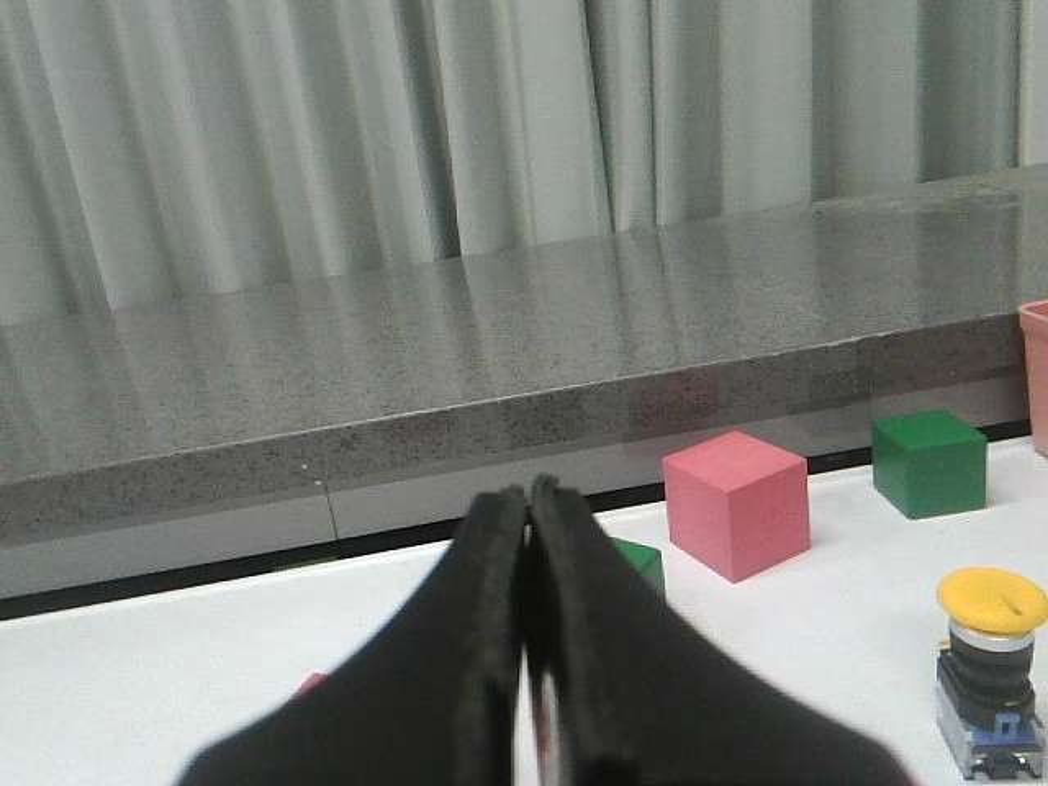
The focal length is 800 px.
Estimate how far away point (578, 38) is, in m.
1.06
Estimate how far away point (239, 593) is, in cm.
54.0
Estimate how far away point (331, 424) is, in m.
0.54
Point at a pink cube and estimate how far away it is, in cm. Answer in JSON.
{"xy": [737, 490], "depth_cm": 45.5}
